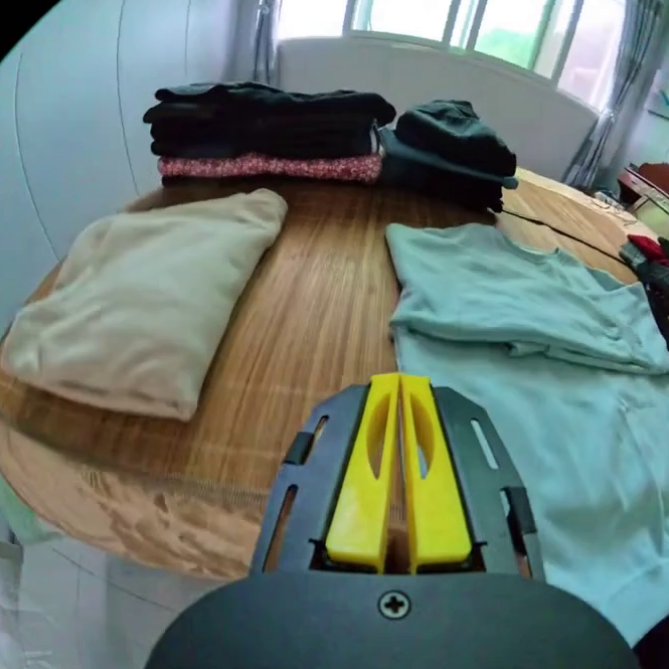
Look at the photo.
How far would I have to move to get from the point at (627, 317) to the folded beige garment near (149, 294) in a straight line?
Approximately 85.0 cm
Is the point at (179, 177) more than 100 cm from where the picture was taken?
No
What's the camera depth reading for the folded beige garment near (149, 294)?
Approximately 28.5 cm
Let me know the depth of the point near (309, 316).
Approximately 37.4 cm
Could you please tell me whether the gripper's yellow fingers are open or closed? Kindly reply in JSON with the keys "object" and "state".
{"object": "yellow gripper fingers", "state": "closed or nearly closed"}
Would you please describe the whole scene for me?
A gripper reaches over a wooden-looking table with a rounded edge, where clothes are being kept. A beige folded item lies on the left, a light blue-green garment is spread on the right, and stacks of mostly dark folded clothes sit at the back. Behind the table are pale walls and a bright window with grey curtains.
